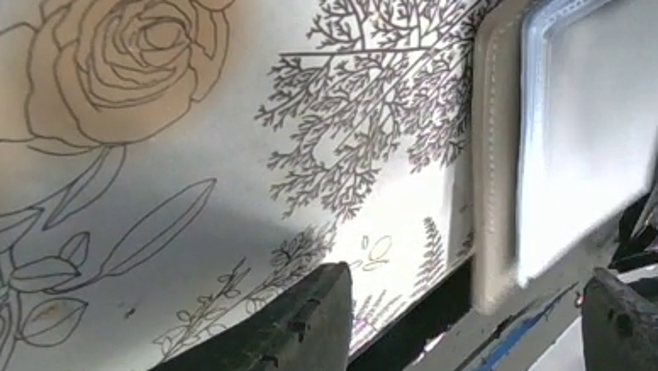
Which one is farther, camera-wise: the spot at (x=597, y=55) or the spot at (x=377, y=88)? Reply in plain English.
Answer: The spot at (x=597, y=55) is the farther one.
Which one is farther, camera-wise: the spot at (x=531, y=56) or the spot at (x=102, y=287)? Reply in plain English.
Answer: The spot at (x=531, y=56) is the farther one.
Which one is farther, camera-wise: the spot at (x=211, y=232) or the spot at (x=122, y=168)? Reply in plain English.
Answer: The spot at (x=211, y=232) is the farther one.
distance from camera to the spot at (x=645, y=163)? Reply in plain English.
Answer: 9.3 inches, roughly.
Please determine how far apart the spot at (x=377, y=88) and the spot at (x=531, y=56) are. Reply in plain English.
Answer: I'd say 1.5 inches.
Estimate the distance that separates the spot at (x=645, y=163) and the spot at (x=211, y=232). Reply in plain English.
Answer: It's about 6.7 inches.
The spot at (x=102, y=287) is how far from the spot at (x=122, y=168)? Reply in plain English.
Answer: I get 0.8 inches.
